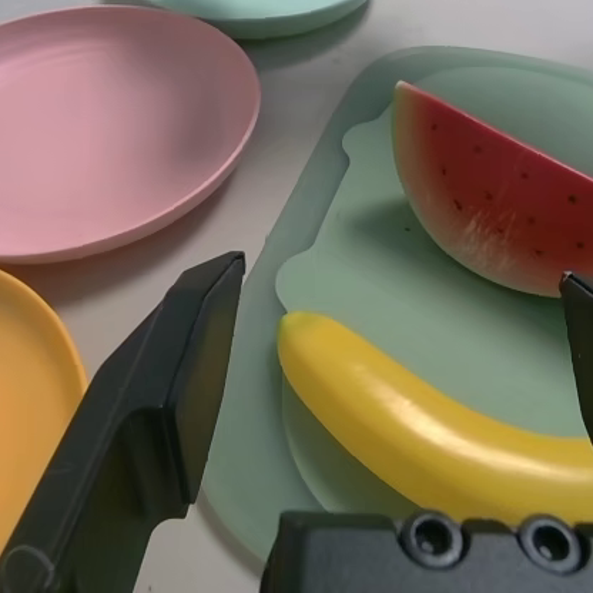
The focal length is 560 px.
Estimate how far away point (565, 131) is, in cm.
32.9
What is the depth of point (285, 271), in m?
0.256
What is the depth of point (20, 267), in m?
0.252
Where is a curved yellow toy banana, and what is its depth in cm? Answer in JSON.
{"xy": [452, 458], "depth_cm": 16.9}
